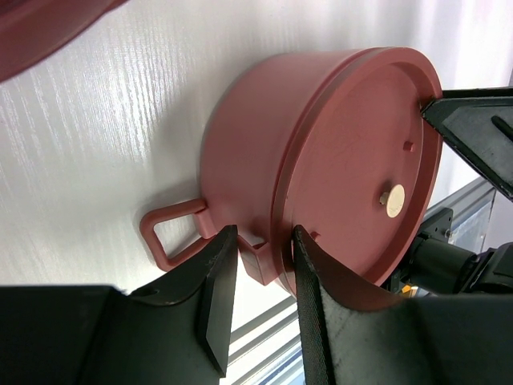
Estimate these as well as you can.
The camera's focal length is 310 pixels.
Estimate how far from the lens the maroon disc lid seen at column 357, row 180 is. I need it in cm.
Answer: The depth of the maroon disc lid seen at column 357, row 180 is 17.5 centimetres.
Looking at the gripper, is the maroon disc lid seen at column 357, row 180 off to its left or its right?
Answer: With respect to the fingers, the maroon disc lid seen at column 357, row 180 is located on the right.
